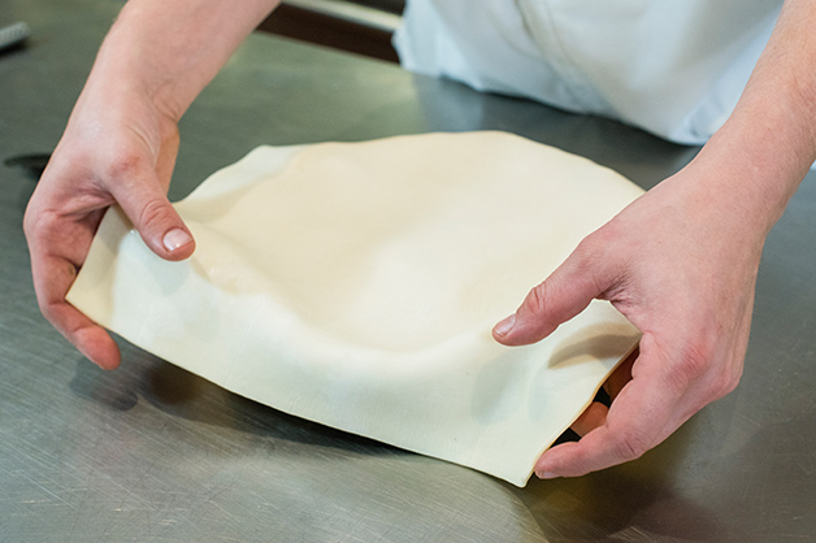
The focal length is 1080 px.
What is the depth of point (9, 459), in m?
0.53
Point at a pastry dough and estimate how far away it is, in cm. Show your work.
Location: (380, 289)
Opposite edges: (79, 273), (637, 331)
Size in pixels = sqrt((637 - 79)^2 + (331 - 273)^2) = 561 px
Actual size ≈ 29.0 cm
Depth = focal length * actual size / size in pixels = 1080 * 29.0 / 561 = 55.8 cm
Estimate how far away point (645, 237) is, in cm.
46.4
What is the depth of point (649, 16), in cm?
74.4
